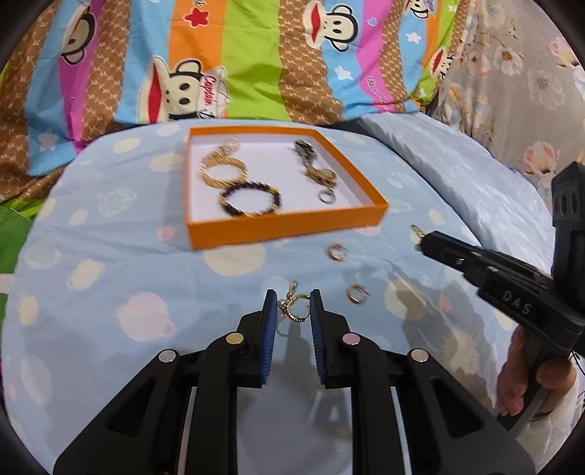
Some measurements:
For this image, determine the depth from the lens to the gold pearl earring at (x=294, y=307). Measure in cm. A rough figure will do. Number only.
16

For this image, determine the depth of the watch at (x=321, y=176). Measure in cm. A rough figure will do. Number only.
28

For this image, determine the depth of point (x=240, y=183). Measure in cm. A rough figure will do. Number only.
25

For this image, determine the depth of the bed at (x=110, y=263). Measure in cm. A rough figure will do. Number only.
15

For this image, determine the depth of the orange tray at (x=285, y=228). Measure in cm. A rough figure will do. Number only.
20

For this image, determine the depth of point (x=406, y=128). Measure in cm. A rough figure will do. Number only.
51

